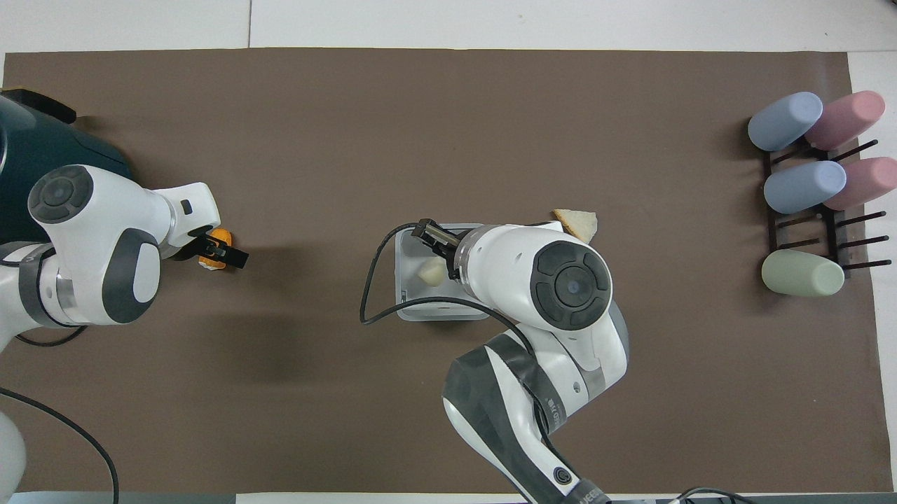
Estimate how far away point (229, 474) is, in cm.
80.7
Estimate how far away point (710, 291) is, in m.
0.848
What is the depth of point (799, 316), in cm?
84.3
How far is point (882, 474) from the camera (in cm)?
81.1
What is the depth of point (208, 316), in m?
0.841
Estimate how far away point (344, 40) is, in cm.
90.4
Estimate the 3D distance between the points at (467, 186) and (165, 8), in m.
0.672
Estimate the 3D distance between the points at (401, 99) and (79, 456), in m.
0.834
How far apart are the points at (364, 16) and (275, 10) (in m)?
0.170
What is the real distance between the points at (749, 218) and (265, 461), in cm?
94.5
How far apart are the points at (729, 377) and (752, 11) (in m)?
0.689
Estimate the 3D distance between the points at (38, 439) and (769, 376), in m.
1.262
